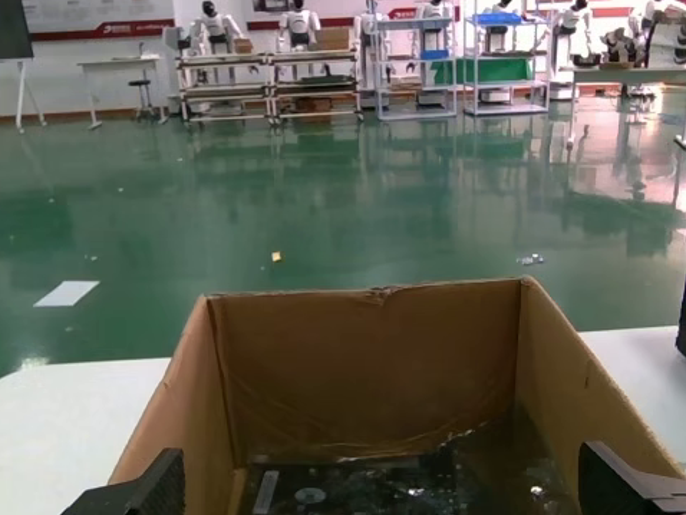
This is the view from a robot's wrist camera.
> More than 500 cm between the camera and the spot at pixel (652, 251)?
No
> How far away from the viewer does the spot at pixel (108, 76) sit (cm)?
~632.7 cm
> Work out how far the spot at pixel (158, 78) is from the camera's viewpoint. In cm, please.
~633.9 cm
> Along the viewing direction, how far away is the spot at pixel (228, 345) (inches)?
~17.0 in
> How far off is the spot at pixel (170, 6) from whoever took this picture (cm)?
~611.4 cm
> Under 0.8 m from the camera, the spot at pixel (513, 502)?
Yes
